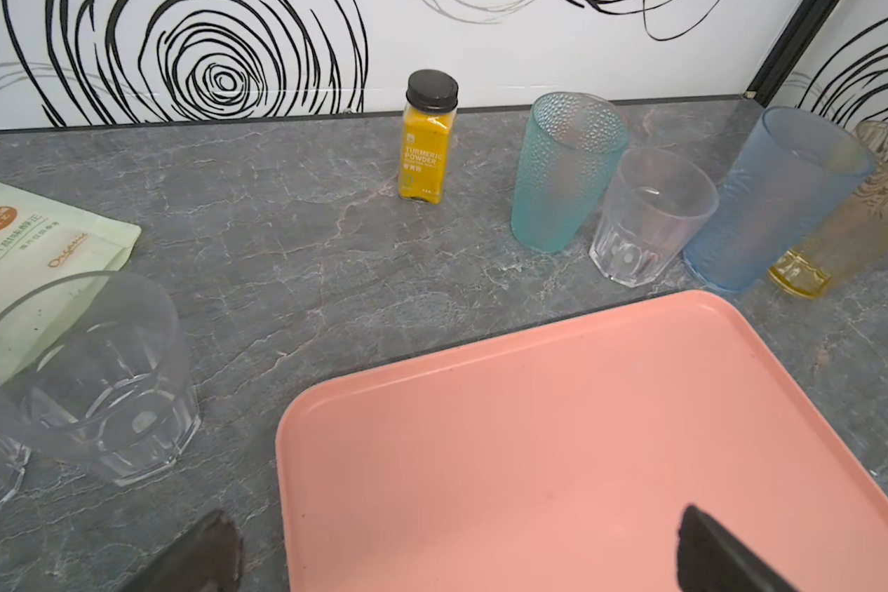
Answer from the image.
Input: What's the horizontal offset of the bottle seen at (x=432, y=90) from the tool tip in this view, in mm?
Output: left: 17 mm
Input: What side-to-side motion aligns the claw with the tray seen at (x=493, y=473), in mm?
Output: right: 24 mm
Input: To aim straight at the bottle seen at (x=432, y=90), how far up or down in the gripper's frame should the gripper travel, in mm?
Output: up: 33 mm
